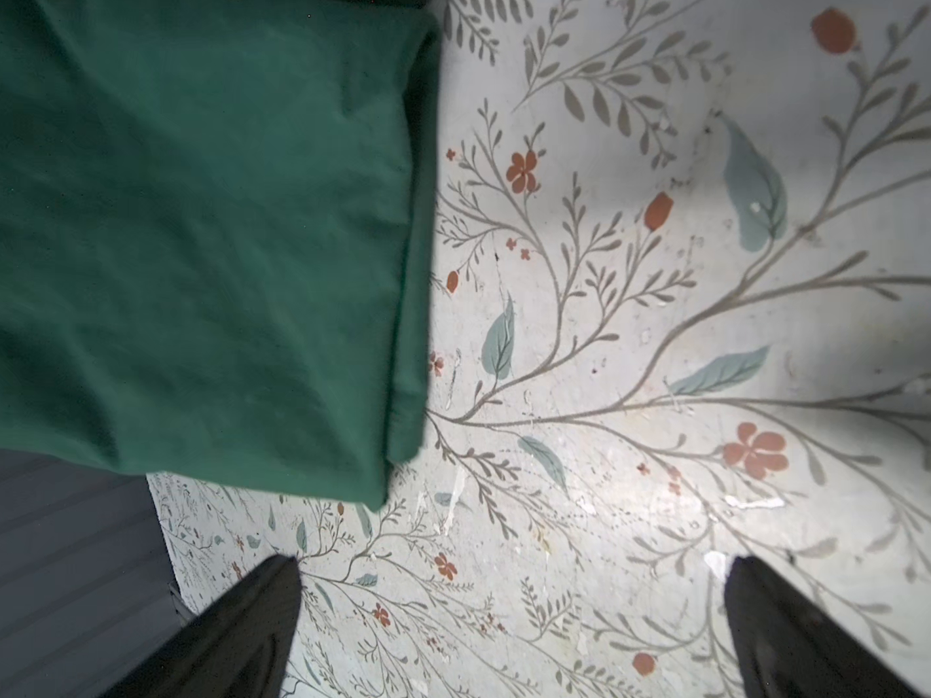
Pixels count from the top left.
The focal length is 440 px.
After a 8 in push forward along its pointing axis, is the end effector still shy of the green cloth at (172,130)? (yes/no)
no
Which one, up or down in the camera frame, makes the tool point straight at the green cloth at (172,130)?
up
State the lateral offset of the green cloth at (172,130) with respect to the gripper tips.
5.0 in left
